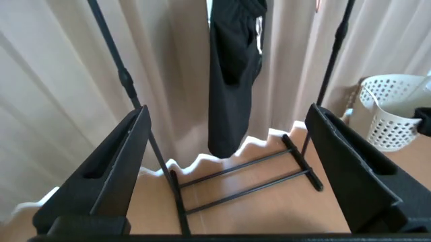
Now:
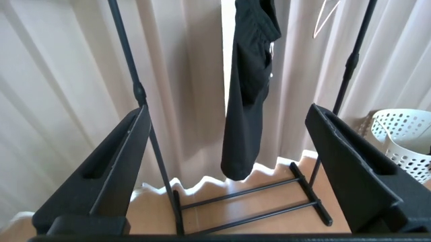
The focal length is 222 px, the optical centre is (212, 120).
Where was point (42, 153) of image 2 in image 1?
[31, 146]
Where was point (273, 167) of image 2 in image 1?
[265, 139]
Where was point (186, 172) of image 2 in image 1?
[181, 151]
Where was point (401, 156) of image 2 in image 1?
[387, 122]
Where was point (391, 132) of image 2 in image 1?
[378, 98]
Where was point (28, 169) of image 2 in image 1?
[20, 162]
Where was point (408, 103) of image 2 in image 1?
[395, 69]
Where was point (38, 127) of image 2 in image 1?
[23, 120]
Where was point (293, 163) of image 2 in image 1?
[285, 135]
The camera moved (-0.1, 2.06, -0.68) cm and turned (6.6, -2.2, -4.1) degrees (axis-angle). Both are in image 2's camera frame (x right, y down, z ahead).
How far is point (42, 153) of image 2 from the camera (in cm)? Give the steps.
Match in image 1: (31, 146)
Lens distortion: small
Corrected for the turn = (31, 146) rotated by (-6.6, 2.2, 4.1) degrees = (40, 159)
Parallax in y = 159 − 153 = 6 px, too small to triangulate
Estimated depth ≈ 102.8 cm
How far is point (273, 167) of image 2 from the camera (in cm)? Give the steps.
Match in image 1: (265, 139)
Lens distortion: small
Corrected for the turn = (265, 139) rotated by (-6.6, 2.2, 4.1) degrees = (273, 170)
Parallax in y = 170 − 167 = 3 px, too small to triangulate
Estimated depth ≈ 138.5 cm
